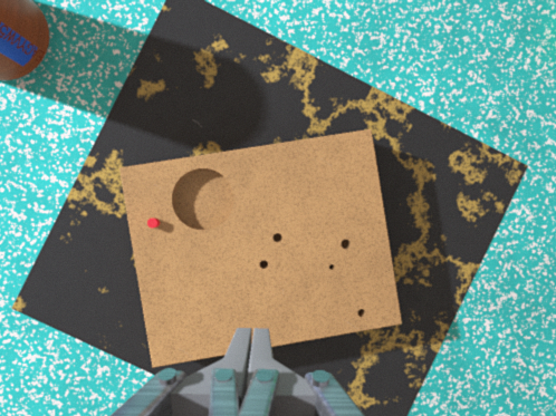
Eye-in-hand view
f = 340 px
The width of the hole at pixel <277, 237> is 0.7 centimetres.
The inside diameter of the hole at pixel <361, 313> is 0.6 centimetres.
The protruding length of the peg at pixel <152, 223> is 0.6 centimetres.
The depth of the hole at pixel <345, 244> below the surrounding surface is 0.9 centimetres.
